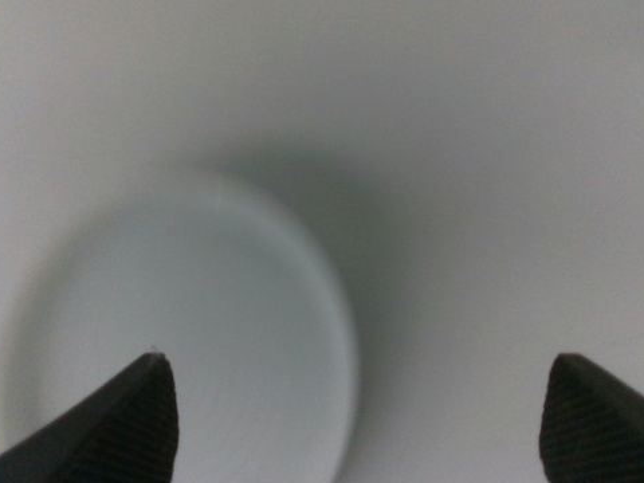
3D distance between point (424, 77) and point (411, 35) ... 0.02 metres
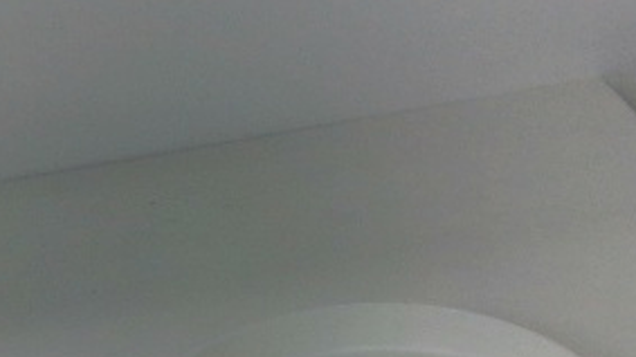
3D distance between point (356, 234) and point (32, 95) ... 0.23 metres
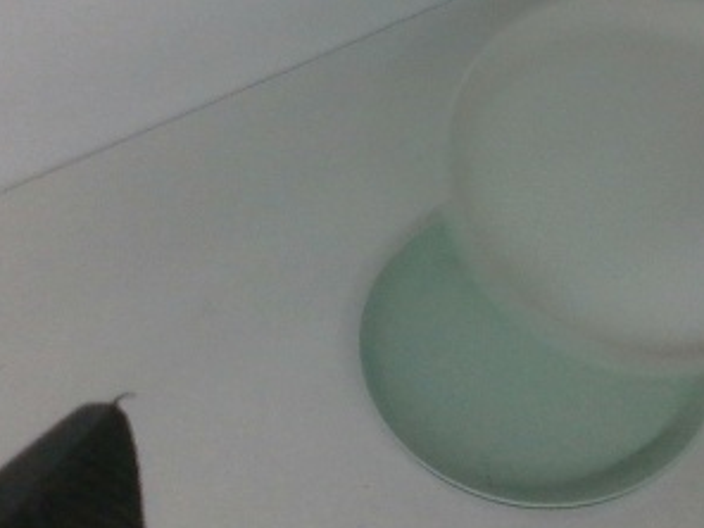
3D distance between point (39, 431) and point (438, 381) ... 0.21 metres
